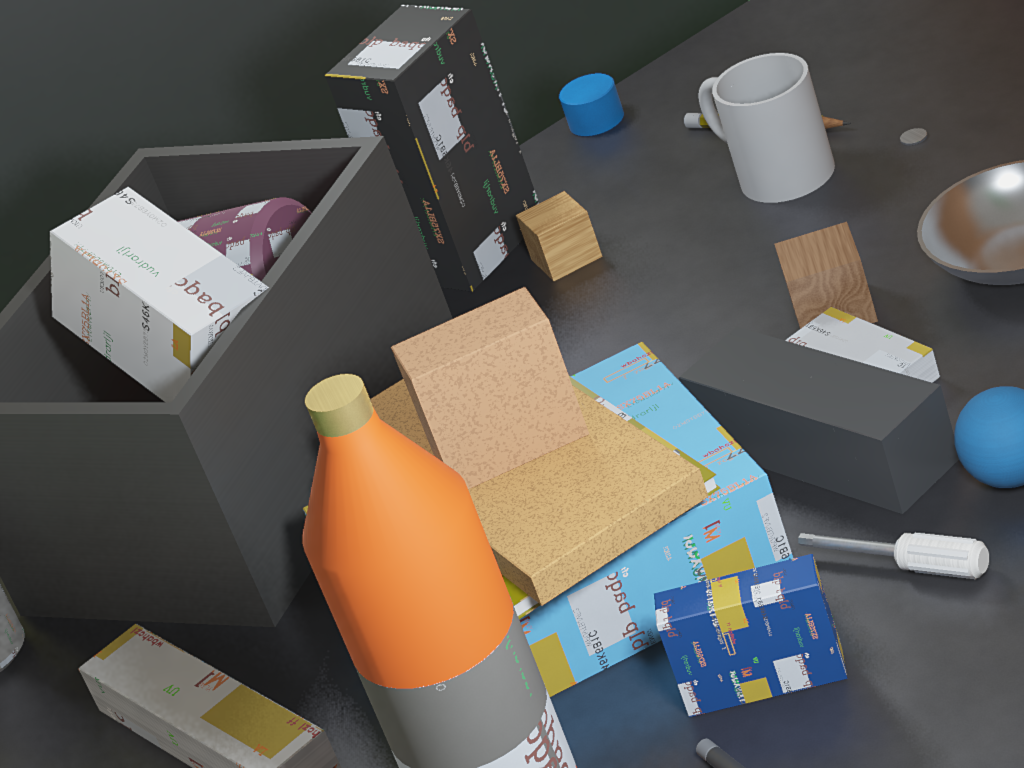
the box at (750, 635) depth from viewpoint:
1.58 metres
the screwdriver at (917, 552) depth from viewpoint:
1.64 metres
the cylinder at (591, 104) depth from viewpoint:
2.17 metres
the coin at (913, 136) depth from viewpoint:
2.04 metres
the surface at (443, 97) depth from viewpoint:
2.00 metres
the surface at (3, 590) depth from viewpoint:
1.85 metres
